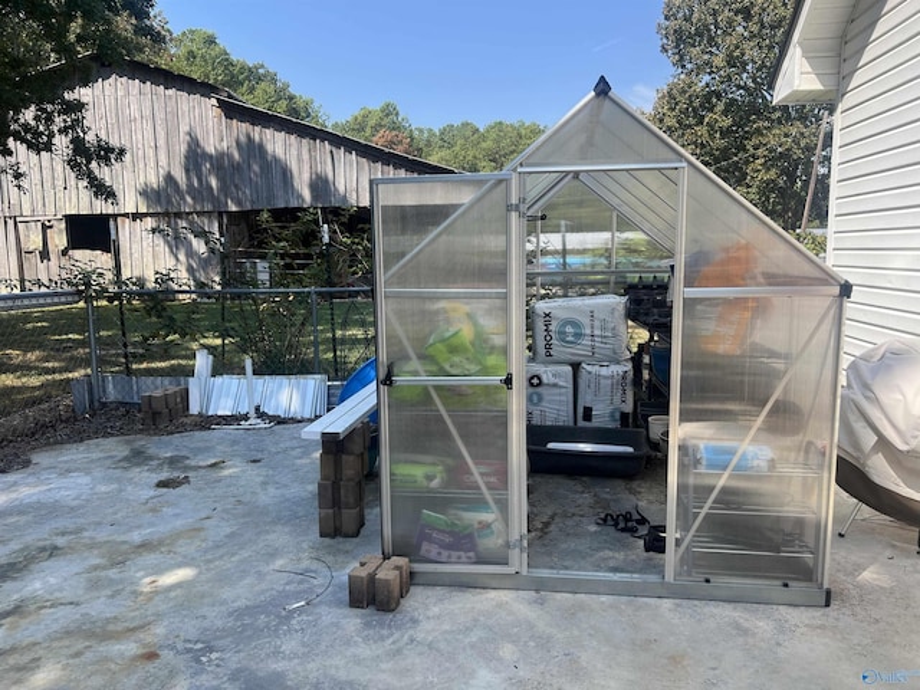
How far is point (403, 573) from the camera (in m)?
3.213
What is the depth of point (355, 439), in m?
3.951
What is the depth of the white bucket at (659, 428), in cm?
473.4
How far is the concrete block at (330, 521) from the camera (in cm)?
392.2
